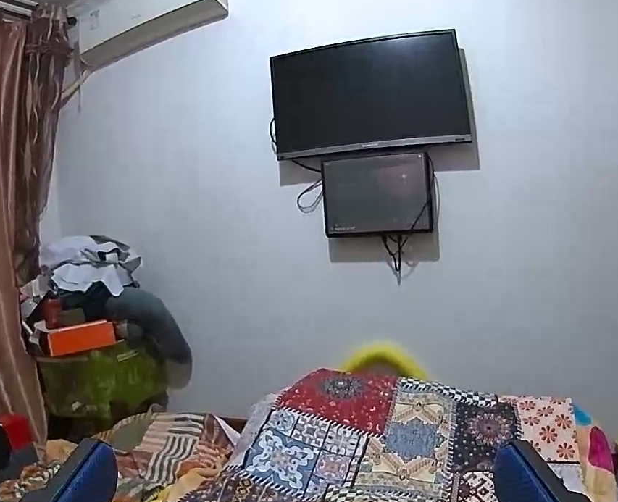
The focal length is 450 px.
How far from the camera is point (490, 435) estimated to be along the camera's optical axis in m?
0.783

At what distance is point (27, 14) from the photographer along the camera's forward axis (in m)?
1.885

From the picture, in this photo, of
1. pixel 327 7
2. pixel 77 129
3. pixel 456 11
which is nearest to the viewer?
pixel 456 11

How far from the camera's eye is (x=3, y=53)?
1.776 meters

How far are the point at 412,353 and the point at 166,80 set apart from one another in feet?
5.318

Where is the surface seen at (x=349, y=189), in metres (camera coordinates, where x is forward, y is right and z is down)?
(1.598, 0.145, -0.223)

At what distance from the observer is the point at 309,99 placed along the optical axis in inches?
64.29

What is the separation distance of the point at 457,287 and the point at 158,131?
1462 mm

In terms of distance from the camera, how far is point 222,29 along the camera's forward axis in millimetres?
1821

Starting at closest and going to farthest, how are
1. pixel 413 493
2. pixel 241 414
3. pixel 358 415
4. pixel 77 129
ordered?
pixel 413 493 < pixel 358 415 < pixel 241 414 < pixel 77 129

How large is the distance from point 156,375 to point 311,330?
0.752 meters

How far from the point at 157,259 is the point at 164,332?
0.351 metres

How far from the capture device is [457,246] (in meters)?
1.548

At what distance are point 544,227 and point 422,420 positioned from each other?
3.092 feet

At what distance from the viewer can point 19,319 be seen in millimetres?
1716

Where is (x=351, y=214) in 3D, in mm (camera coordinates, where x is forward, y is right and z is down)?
(1600, 152, -134)

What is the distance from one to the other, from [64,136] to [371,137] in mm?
1689

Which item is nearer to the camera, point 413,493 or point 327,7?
point 413,493

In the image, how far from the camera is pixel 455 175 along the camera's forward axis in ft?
5.047

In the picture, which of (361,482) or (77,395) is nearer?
(361,482)

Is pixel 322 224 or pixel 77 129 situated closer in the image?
pixel 322 224

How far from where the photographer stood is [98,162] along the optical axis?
2080 millimetres

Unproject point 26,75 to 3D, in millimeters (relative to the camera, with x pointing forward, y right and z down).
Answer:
(1897, -1461, -990)
